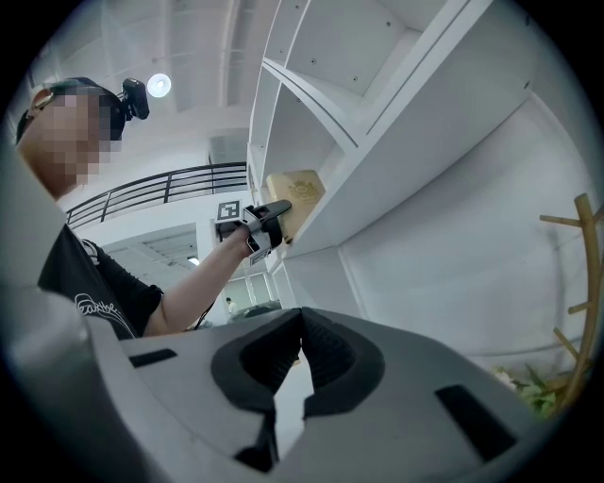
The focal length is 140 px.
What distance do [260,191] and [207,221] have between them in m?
1.701

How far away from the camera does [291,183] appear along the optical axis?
409 mm

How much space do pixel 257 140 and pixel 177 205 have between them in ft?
6.419

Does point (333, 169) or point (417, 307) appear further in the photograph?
point (333, 169)

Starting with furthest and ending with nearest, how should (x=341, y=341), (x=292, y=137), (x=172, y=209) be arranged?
1. (x=172, y=209)
2. (x=292, y=137)
3. (x=341, y=341)

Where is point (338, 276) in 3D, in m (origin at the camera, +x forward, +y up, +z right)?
(0.506, -0.136, 0.132)

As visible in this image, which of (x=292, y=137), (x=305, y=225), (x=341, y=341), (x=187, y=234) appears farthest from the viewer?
(x=187, y=234)

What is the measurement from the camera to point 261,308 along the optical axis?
3.163ft

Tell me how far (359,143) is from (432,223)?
0.877ft

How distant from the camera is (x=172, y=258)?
255.1 cm

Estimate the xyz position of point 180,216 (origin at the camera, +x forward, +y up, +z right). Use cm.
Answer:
(168.0, 33.8, -175.5)

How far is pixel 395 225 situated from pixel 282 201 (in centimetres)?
30.7

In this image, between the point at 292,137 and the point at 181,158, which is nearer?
the point at 292,137

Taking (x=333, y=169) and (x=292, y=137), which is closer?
(x=292, y=137)

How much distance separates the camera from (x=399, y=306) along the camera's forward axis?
0.351 meters

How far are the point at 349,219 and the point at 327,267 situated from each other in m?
0.253

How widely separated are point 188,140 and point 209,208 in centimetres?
237.5

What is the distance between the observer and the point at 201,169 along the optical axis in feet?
7.301

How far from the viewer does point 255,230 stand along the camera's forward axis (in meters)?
0.309

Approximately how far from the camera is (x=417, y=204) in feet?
0.895

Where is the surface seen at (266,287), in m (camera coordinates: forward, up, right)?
(4.640, -1.616, -1.215)

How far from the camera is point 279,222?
36.9 cm

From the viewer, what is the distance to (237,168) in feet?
8.203
